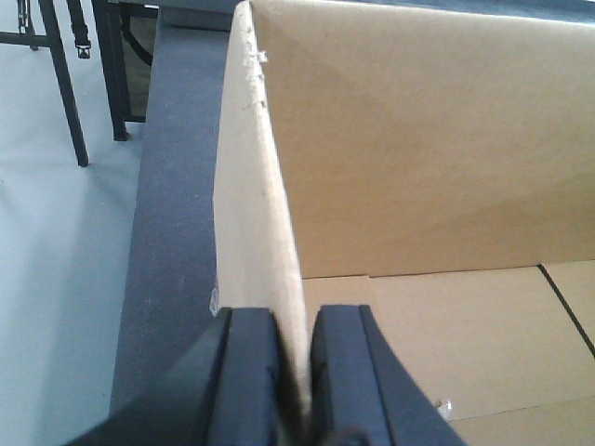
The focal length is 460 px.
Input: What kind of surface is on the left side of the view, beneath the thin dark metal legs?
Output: It is a smooth, pale bluish-grey floor.
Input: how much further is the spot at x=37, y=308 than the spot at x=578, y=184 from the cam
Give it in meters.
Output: about 0.999 m
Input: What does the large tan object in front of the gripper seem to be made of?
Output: It seems to be made of cardboard.
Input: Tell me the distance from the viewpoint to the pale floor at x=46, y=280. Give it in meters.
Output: about 1.402 m
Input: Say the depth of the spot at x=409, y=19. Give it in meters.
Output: about 0.205 m
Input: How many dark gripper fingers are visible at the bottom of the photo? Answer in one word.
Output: Two
